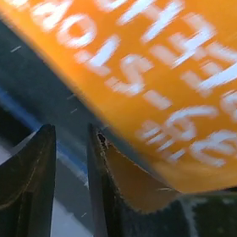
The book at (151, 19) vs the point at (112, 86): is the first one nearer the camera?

yes

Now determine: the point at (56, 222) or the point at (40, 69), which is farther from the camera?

the point at (56, 222)

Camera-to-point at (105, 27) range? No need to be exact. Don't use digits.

ten centimetres

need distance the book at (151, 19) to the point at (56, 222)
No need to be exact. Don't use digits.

twenty centimetres

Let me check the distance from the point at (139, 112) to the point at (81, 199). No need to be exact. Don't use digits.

eleven centimetres

